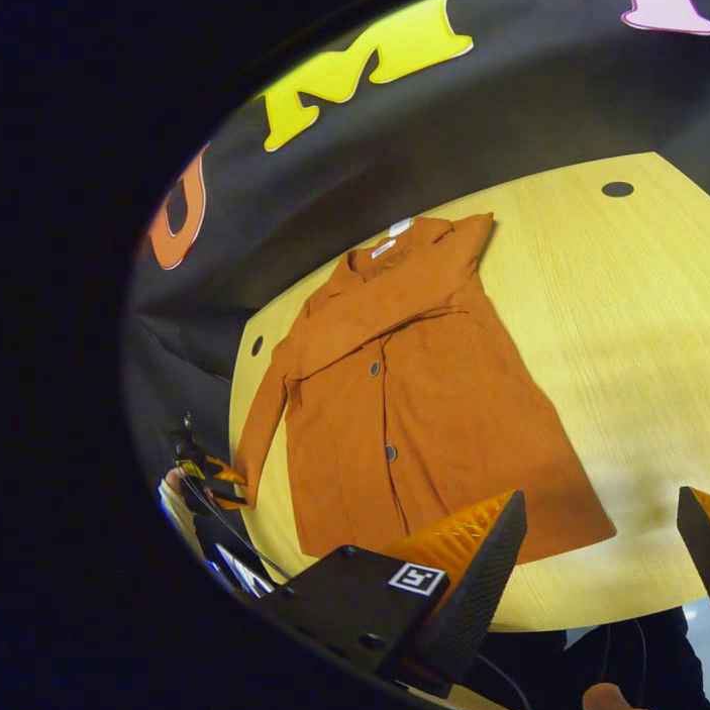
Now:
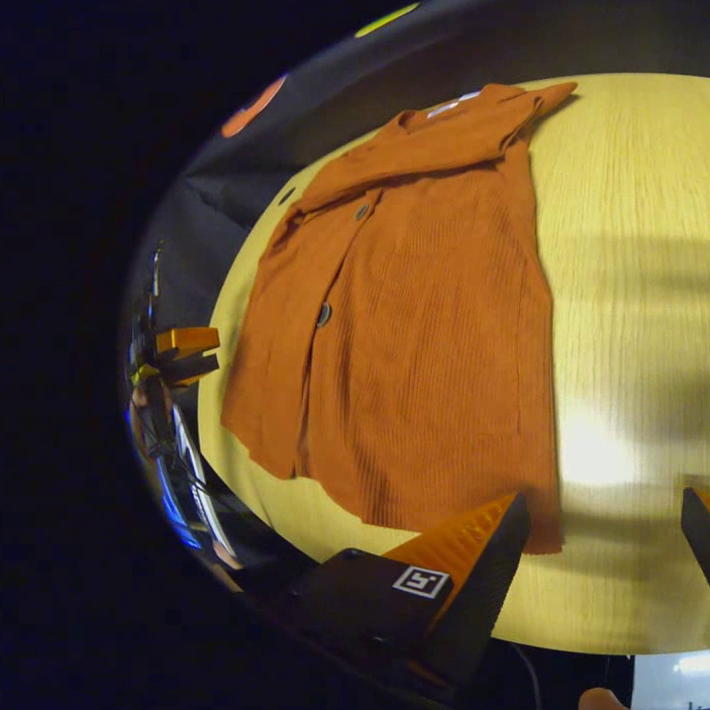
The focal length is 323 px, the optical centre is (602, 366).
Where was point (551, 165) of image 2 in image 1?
[507, 306]
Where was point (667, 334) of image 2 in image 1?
[625, 406]
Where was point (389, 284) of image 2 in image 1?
[438, 420]
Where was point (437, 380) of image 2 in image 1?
[507, 471]
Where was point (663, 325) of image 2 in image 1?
[621, 402]
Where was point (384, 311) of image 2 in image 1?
[444, 439]
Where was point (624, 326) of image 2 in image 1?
[601, 409]
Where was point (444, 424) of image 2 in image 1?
[524, 494]
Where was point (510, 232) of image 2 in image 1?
[509, 370]
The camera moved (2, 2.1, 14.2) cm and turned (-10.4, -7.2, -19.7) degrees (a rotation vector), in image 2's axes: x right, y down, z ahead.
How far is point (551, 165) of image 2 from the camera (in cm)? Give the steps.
Same point in image 1: (507, 306)
Lens distortion: too large to triangulate
Estimated depth ≈ 23.3 cm
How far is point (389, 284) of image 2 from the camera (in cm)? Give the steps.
Same point in image 1: (438, 420)
Lens distortion: too large to triangulate
Estimated depth ≈ 19.9 cm
